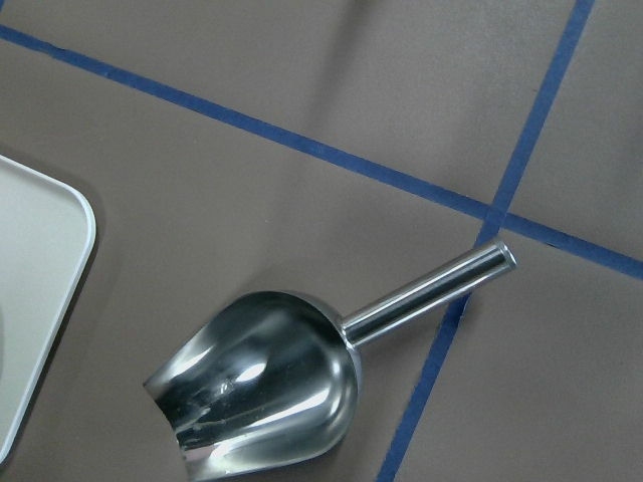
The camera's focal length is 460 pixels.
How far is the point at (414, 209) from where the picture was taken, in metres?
0.289 metres.
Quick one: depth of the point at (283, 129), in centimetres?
Roughly 30.7 centimetres.
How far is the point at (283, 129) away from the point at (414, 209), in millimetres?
Estimated: 101 millimetres.
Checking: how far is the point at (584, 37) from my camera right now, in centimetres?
It's roughly 27.7 centimetres from the lens.
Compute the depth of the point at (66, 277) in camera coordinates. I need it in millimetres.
Its depth is about 327 millimetres.
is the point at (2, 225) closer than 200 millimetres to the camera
No.
